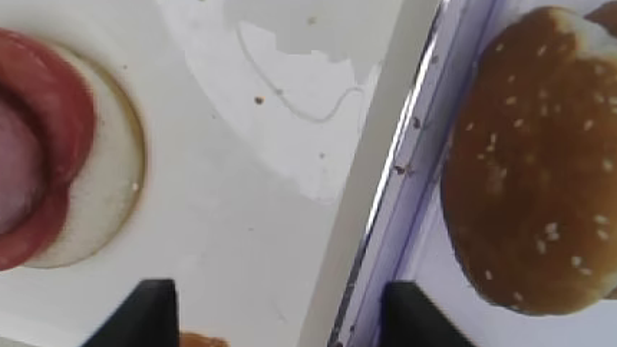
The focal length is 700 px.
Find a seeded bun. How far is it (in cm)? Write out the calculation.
Position in the image: (558, 171)
Endpoints: (511, 309), (604, 31)
Span in the image = sqrt((604 - 511)^2 + (309 - 31)^2) = 293 px
Real span: about 7.4 cm
Depth = focal length * real span / span in the image = 700 * 7.4 / 293 = 17.7 cm
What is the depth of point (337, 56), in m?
0.242
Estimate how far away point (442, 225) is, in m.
0.263
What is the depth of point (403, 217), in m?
0.263
